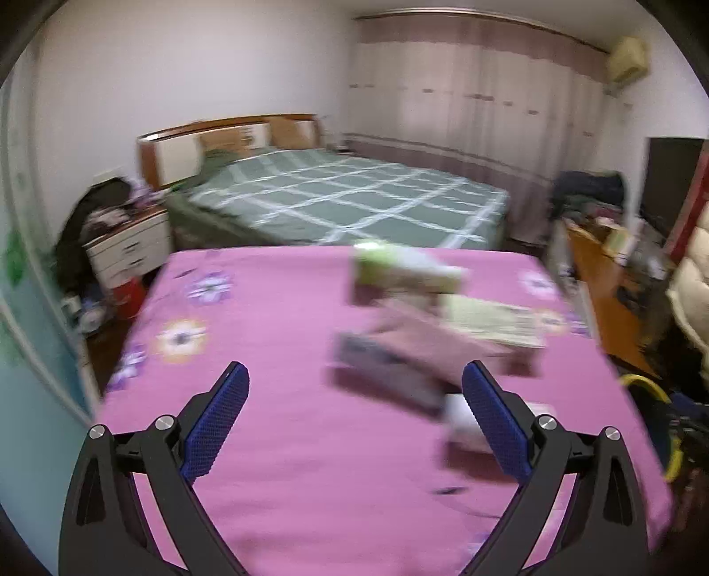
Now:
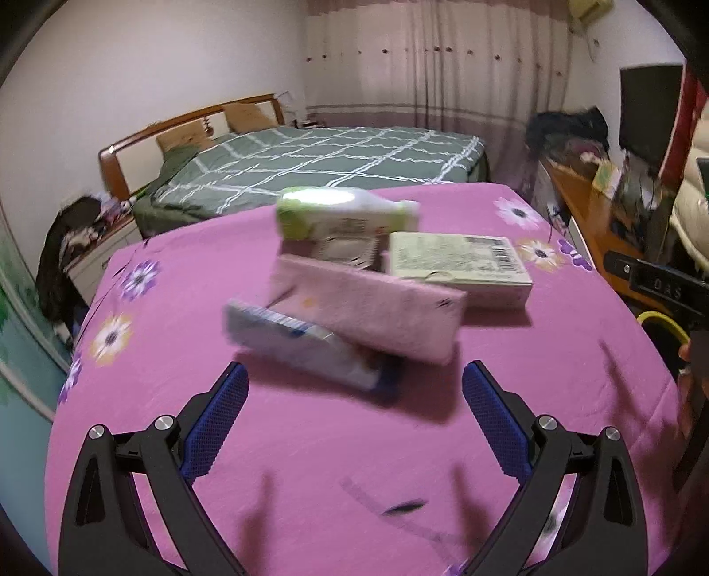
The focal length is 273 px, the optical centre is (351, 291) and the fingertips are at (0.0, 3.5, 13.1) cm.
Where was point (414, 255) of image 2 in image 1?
[461, 316]
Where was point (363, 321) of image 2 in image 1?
[441, 359]
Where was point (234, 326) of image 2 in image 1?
[341, 350]
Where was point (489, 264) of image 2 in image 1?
[515, 329]
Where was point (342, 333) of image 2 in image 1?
[427, 365]
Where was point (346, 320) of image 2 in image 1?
[432, 356]
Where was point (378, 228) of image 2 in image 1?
[432, 287]
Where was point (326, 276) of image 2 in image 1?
[419, 326]
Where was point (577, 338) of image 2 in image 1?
[573, 390]
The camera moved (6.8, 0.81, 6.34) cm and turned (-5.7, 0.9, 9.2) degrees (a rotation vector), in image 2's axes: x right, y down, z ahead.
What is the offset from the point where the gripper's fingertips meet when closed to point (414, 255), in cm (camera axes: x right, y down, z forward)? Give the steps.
Same point in image 1: (461, 316)
Lens distortion: too large to triangulate
Depth by eye ≈ 21.5 cm
Right of the camera ≈ 5.1 cm
Down from the camera ≈ -2.9 cm
Offset = (right, down, depth) − fingertips = (5.1, -2.9, 21.5) − (0.0, 3.5, 13.1) = (5.1, -6.4, 8.4) cm
Between the fingers? no
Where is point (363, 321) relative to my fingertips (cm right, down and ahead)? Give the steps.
Same point in image 1: (441, 359)
Lens distortion: too large to triangulate
Depth by eye ≈ 15.0 cm
Right of the camera = (x − centre x) × depth / focal length = (363 − 351) × 15.0 / 273 = 0.7 cm
Down from the camera = (y − centre y) × depth / focal length = (321 − 291) × 15.0 / 273 = 1.6 cm
Offset = (right, down, depth) − fingertips = (0.7, 1.6, 15.0) − (0.0, 3.5, 13.1) = (0.7, -1.9, 1.9) cm
Between the fingers? no
